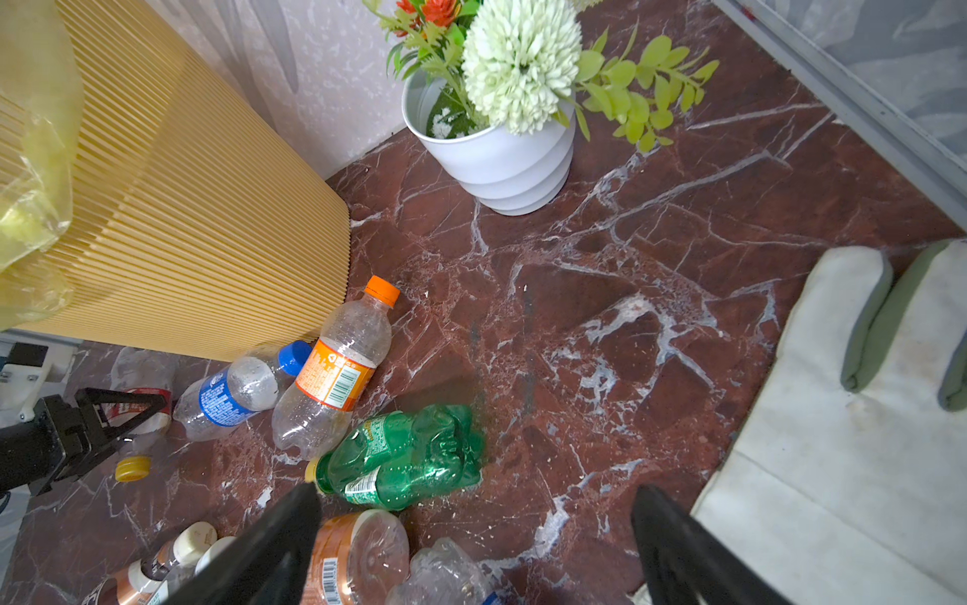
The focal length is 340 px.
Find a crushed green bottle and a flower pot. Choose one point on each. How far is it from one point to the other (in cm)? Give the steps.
Crushed green bottle: pixel (408, 459), depth ≈ 23.9 cm
Flower pot: pixel (511, 169), depth ≈ 25.1 cm
Offset across the image ≈ 20.8 cm
Depth offset = 25.1 − 23.9 = 1.2 cm
Distance = √(offset across the image² + depth offset²) = √(20.8² + 1.2²) = 20.8 cm
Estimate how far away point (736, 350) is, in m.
0.219
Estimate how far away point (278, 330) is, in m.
0.351
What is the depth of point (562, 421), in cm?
24.9
